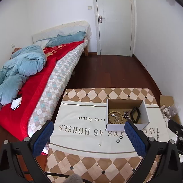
The distance between the camera and the red blanket at (x=31, y=87) comes out to 51 cm.
From the lens, the open cardboard box at (x=115, y=126) is about 30 cm away.
The spot at (x=101, y=86) and the spot at (x=87, y=89) differ in depth, and the closer of them is the spot at (x=87, y=89).
The spot at (x=107, y=114) has a depth from the camera of 32 cm.
The segment joining the open cardboard box at (x=115, y=126) and the red blanket at (x=31, y=87) has a length of 58 cm.
